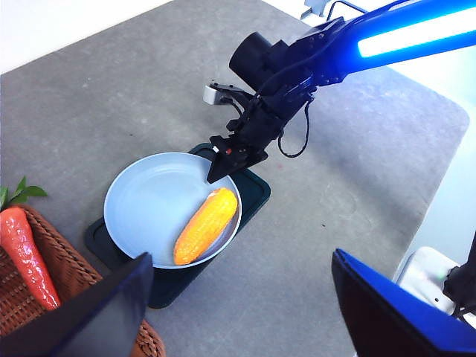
<question>For the red-orange carrot and the light-blue plate, whose distance to the camera is larger?</question>
<answer>the light-blue plate</answer>
<question>How far back from the lens is the wicker basket? (in inches)</question>
<answer>16.5 in</answer>
<question>Find the distance between the corn and the camera. (in inches)</question>
<answer>19.1 in</answer>
<question>Is the corn's width bigger than 1 in? Answer yes or no.</question>
<answer>yes</answer>
<question>Work out how far the black tray is from the camera's viewpoint. (in inches)</question>
<answer>22.9 in</answer>
<question>What's the biggest dimension of the corn? (in inches)</question>
<answer>5.4 in</answer>
